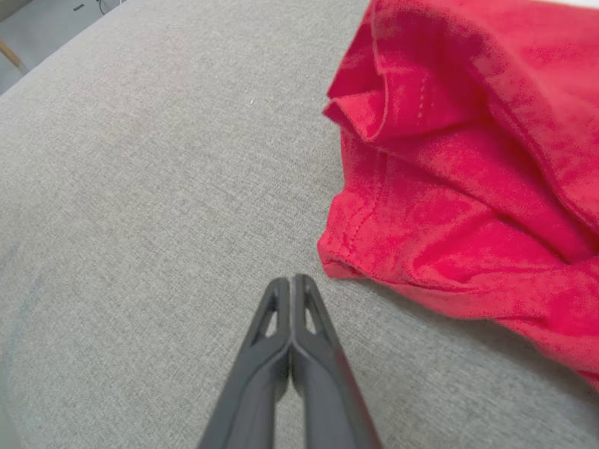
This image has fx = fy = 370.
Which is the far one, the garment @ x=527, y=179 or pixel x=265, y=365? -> the garment @ x=527, y=179
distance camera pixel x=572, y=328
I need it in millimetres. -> roughly 95 millimetres
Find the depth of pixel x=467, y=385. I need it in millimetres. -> roughly 124 millimetres
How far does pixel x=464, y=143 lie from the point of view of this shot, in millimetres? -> roughly 116 millimetres
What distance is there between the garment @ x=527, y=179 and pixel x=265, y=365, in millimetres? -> roughly 91 millimetres
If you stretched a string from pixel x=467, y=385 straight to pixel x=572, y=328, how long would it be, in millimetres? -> roughly 42 millimetres
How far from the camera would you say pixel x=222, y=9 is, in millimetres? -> roughly 365 millimetres
